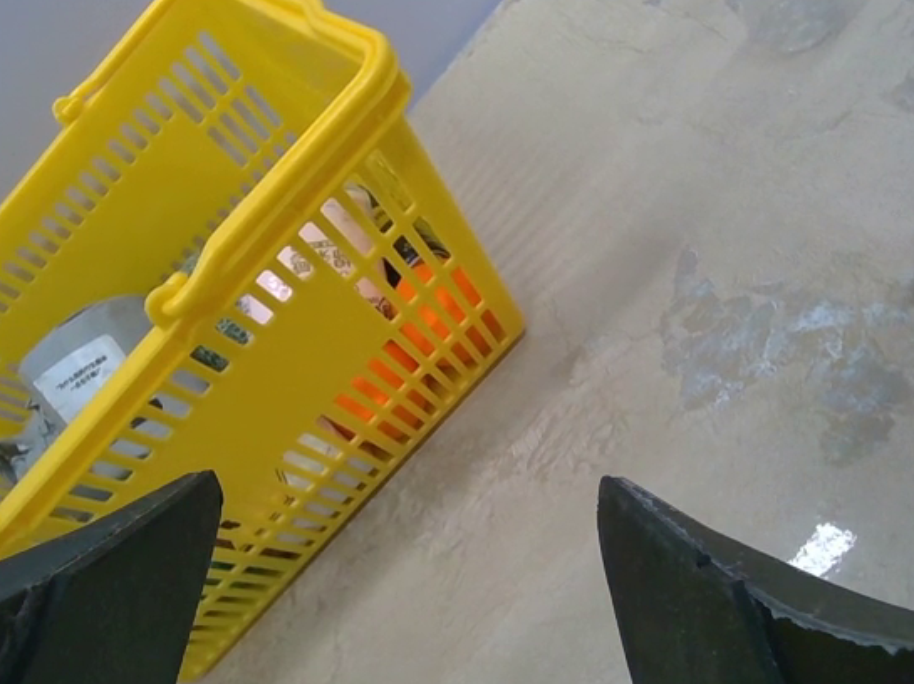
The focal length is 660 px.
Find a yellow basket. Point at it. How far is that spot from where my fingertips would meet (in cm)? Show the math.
Where the fingertips would meet: at (405, 490), depth ≈ 14.8 cm
Yellow basket: at (247, 108), depth ≈ 53.7 cm
Ahead = object depth - fingertip depth = 53.7 - 14.8 = 38.9 cm
Right of the fingertips ≈ -15.2 cm
Down from the fingertips ≈ -25.1 cm
Distance = √(ahead² + right² + down²) = √(38.9² + (-15.2)² + (-25.1)²) = 48.7 cm
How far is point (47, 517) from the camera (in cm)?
31.3
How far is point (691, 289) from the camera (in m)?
0.426
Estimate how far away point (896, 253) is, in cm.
36.7
